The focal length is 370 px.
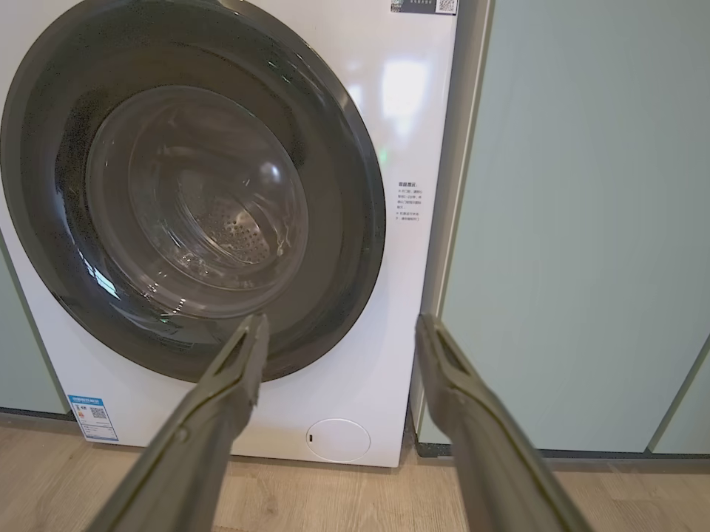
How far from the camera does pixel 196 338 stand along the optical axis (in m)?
0.52

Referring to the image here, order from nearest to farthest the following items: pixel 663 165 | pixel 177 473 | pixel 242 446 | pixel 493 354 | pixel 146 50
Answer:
pixel 177 473
pixel 146 50
pixel 663 165
pixel 493 354
pixel 242 446

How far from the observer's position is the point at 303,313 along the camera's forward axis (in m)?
0.49

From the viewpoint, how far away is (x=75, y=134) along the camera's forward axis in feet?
1.39

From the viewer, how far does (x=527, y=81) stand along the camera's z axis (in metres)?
0.42

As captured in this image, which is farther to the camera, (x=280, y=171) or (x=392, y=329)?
(x=392, y=329)

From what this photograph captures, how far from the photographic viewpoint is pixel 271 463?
678 mm

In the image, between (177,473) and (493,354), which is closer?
(177,473)

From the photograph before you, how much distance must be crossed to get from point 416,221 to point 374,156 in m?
0.10

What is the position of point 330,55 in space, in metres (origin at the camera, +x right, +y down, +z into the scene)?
(-0.027, -0.230, 0.391)

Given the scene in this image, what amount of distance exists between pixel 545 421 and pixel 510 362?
15.1 centimetres

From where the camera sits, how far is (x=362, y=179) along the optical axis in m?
0.41

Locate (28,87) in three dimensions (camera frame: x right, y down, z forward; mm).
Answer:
(-372, -204, 380)

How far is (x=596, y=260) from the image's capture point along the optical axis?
1.679ft

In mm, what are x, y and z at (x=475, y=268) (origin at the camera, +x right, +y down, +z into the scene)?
(164, 3, 509)

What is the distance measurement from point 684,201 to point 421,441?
1.740 ft

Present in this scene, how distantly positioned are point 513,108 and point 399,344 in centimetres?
34.5

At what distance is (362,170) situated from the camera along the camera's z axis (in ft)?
1.34

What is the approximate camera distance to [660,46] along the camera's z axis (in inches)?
16.17

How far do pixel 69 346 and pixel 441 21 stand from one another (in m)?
0.71

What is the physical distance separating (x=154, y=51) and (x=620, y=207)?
596 mm

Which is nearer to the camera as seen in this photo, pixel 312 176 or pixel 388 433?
pixel 312 176

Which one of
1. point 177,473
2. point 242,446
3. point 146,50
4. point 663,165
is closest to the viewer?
point 177,473
